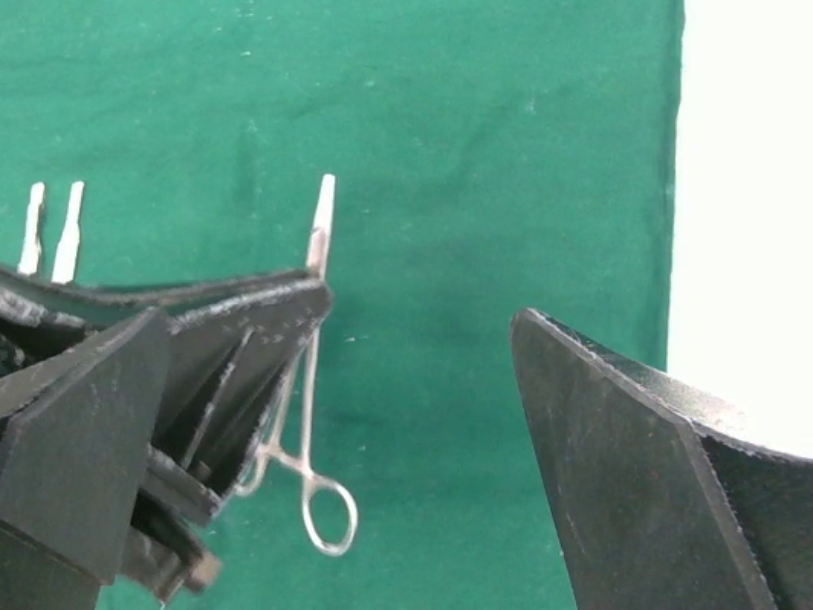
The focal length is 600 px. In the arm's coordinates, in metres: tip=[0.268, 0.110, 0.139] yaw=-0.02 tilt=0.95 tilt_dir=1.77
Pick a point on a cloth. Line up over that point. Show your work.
Cloth: at (190, 45)
Spot straight below the gripper: (424, 303)
Gap right in the image ≈ -0.115 m
Gap up in the image ≈ 0.128 m
Image right, in the arm's axes = (cos(yaw), sin(yaw)) = (cos(-0.02), sin(-0.02)) = (1.000, -0.020)
Image up, in the arm's axes = (-sin(yaw), cos(yaw)) = (0.020, 1.000)
Move = gap right × image right + gap up × image up = -0.115 × (1.000, -0.020) + 0.128 × (0.020, 1.000) = (-0.112, 0.130) m
New position = tip + move = (0.268, 0.110) + (-0.112, 0.130) = (0.156, 0.240) m
Length of the move = √((-0.112)² + 0.130²) = 0.172 m
Lined up to begin with (within 0.02 m)? 0.172 ≥ 0.02, so no
